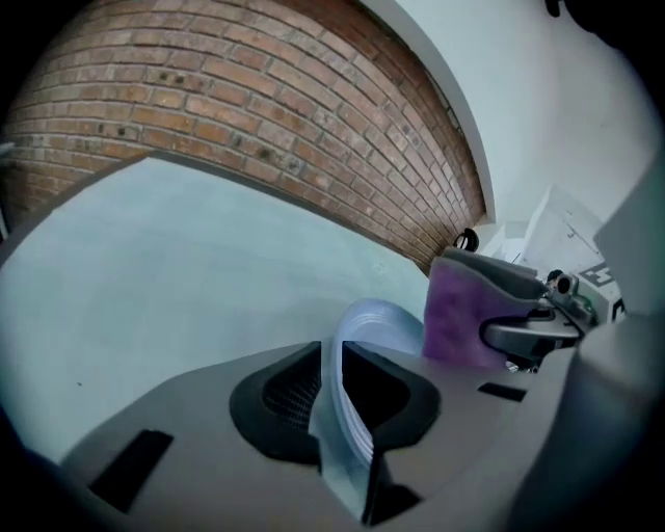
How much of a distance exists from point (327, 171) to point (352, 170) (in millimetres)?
95

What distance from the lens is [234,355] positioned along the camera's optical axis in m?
0.11

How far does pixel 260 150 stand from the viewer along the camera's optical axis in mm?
384

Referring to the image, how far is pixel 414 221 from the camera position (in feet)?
2.62

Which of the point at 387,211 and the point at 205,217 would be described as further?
the point at 387,211

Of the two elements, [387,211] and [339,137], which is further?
[387,211]

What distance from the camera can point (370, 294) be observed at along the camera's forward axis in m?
0.31

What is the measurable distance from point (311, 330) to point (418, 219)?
0.87 metres

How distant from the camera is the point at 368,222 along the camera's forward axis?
704 millimetres

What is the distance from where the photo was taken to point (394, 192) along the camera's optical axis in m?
0.64

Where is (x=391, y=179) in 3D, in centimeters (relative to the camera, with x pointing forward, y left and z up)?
(58.9, -24.6, 35.8)

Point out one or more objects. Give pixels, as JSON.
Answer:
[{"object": "brick wall", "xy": [260, 114]}]

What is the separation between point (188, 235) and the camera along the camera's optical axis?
161 mm

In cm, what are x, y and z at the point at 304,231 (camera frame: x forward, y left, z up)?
(34.9, 6.3, 7.5)

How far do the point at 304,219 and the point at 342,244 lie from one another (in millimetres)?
119

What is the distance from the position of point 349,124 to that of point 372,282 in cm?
49.9

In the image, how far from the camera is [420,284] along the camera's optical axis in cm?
58.9

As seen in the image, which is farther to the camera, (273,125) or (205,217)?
(273,125)
